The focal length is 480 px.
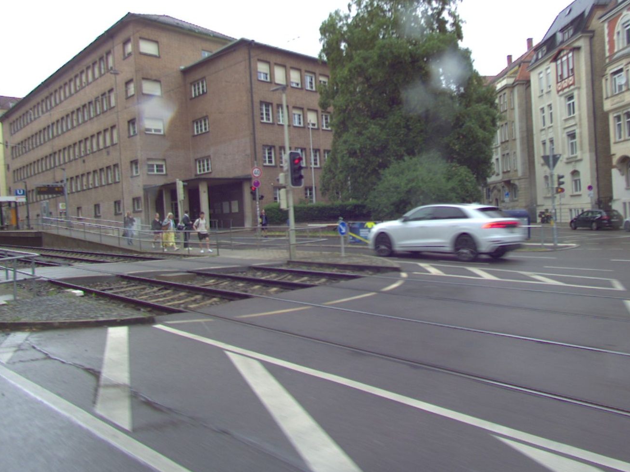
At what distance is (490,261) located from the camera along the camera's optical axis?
12526mm

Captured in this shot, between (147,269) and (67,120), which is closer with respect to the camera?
(147,269)

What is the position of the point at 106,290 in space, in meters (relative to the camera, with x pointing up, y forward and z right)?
(-1.14, 10.53, -4.46)

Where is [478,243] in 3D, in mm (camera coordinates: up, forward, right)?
(-197, 12862, 4444)

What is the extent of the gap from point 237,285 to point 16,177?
73.4m

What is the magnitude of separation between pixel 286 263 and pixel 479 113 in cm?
1592

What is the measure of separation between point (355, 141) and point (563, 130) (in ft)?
97.3

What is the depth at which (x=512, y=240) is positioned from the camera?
1204 cm

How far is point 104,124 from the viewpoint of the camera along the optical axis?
45.5m

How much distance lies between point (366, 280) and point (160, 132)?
120 ft

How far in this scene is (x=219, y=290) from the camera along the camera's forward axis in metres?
10.1

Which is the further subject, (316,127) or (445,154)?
(316,127)

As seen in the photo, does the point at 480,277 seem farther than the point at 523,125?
No

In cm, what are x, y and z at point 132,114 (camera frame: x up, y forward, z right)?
(1007, 4110, -1544)

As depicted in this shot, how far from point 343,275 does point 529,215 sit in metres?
5.09

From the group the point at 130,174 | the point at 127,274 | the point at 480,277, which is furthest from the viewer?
the point at 130,174

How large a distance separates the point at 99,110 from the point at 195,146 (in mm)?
11871

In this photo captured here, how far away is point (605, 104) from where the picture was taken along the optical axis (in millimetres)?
36385

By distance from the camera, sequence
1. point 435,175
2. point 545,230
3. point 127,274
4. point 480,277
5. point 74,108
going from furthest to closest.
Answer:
point 74,108
point 435,175
point 127,274
point 545,230
point 480,277

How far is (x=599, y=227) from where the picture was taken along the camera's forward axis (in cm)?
3255

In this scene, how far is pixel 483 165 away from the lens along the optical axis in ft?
79.8

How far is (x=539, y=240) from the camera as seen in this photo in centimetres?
1195

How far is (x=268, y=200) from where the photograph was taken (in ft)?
126
